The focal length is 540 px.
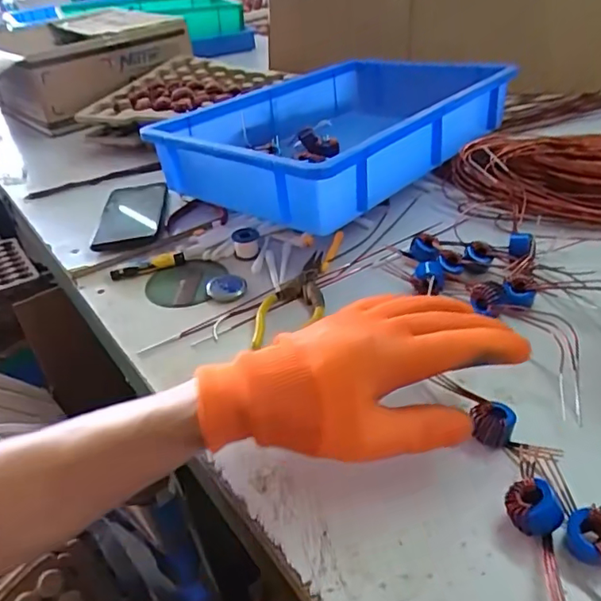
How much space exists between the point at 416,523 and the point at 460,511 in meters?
0.030

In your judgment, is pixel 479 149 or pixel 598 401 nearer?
pixel 598 401

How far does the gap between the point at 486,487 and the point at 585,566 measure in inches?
2.66

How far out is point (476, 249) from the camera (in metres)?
0.527

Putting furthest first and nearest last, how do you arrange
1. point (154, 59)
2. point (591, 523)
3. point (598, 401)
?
point (154, 59) > point (598, 401) > point (591, 523)

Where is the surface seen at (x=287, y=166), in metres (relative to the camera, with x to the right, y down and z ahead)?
(-0.012, -0.124, 0.499)

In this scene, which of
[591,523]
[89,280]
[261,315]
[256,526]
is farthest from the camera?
[89,280]

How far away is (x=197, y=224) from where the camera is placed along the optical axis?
2.143 feet

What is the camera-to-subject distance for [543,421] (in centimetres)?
37.5

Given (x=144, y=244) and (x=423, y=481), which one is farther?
(x=144, y=244)

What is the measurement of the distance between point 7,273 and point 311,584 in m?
1.019

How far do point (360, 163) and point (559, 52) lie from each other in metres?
0.586

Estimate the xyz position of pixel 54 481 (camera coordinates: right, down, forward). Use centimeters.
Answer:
(-15.4, 11.3, 33.9)

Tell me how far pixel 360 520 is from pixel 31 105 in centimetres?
95.7

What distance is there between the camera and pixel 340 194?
52.4 cm

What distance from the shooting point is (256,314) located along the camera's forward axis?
1.660 feet

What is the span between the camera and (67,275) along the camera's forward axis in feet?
1.937

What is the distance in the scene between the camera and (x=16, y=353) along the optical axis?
1096 mm

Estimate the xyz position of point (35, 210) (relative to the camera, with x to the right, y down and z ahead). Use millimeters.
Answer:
(-375, -127, 770)

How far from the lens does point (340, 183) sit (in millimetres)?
513

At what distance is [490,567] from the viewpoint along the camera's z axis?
0.995 feet

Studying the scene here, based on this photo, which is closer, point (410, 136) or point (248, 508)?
point (248, 508)

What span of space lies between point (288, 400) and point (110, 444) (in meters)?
0.115
